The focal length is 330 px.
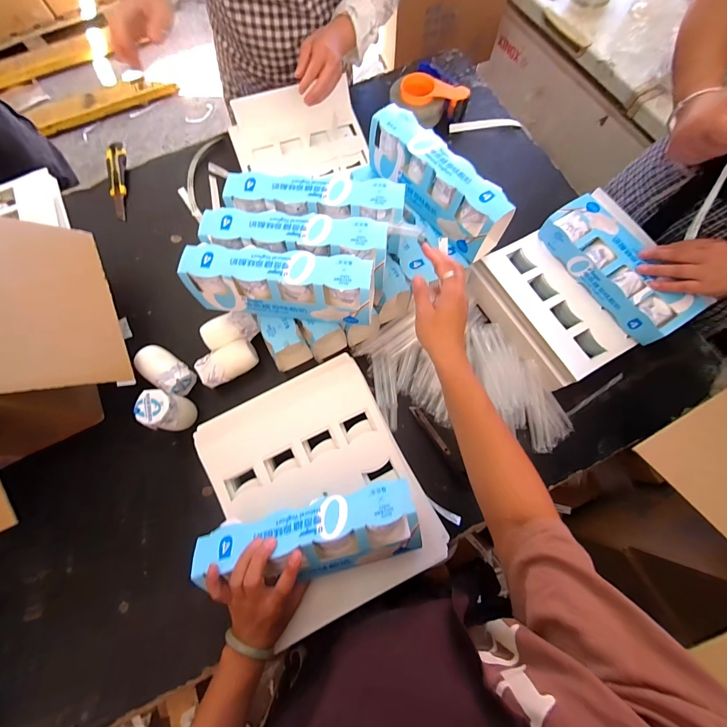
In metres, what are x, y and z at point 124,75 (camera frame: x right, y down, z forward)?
(-1.290, -1.552, 1.781)

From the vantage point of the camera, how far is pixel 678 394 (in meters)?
0.60

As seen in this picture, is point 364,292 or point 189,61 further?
point 189,61

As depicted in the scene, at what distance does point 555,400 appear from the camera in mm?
562

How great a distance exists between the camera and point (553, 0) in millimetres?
868

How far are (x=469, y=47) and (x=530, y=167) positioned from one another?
19.83 inches

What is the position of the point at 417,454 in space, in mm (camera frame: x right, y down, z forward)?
(94, 159, 574)

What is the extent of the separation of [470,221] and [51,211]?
0.86 meters

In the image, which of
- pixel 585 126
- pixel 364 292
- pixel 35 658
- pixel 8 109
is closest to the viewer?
pixel 364 292

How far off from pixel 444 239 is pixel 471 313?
5.85 inches

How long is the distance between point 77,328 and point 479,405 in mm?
597

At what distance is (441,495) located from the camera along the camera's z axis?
21.91 inches

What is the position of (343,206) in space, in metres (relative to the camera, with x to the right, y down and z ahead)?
(-0.030, -0.232, 0.486)

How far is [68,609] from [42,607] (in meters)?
0.04

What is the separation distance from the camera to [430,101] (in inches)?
29.02

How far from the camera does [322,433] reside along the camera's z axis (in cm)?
52.4

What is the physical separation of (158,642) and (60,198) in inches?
34.28

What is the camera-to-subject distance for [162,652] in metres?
0.49

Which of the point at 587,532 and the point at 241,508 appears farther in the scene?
the point at 587,532

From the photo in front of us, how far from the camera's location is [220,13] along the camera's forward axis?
26.24 inches

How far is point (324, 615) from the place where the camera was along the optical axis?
459mm

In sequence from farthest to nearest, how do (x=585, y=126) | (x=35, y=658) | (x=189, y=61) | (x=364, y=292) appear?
(x=189, y=61) → (x=585, y=126) → (x=35, y=658) → (x=364, y=292)
